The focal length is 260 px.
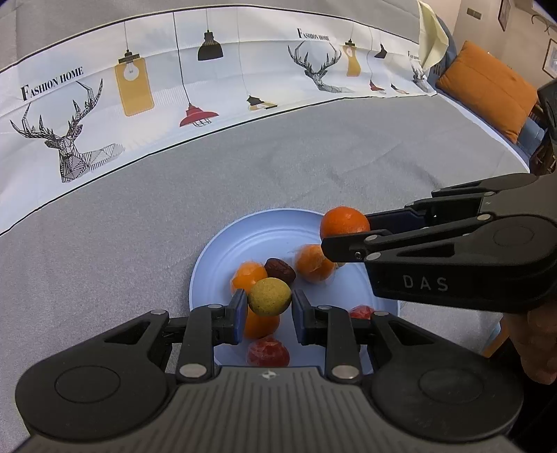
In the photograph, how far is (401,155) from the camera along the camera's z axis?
1.420 feet

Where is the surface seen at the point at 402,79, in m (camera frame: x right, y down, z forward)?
(0.515, -0.601, 0.792)

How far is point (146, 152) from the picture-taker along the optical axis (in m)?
0.368

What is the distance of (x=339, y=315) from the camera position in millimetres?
95

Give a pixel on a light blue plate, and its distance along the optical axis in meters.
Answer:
(222,258), 0.251 meters

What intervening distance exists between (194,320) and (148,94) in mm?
471

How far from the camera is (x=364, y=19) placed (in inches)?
22.00

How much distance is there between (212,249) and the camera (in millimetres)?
245

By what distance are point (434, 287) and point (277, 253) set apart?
0.196 m

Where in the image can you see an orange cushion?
[487, 87]

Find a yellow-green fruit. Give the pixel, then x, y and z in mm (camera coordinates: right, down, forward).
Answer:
(268, 296), at (-1, 36, 143)

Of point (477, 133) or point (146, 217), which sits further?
point (477, 133)

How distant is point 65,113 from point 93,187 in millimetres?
180

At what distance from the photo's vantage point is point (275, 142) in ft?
1.348

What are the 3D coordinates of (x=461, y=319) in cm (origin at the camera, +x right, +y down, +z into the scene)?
(22.6, 10.2, 23.3)

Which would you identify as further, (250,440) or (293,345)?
(293,345)

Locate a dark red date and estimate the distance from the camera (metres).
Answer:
(279, 270), 0.243 metres

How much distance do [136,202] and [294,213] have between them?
0.658ft

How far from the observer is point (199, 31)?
1.261 ft

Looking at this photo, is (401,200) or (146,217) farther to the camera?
(401,200)

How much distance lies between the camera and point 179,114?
17.09 inches
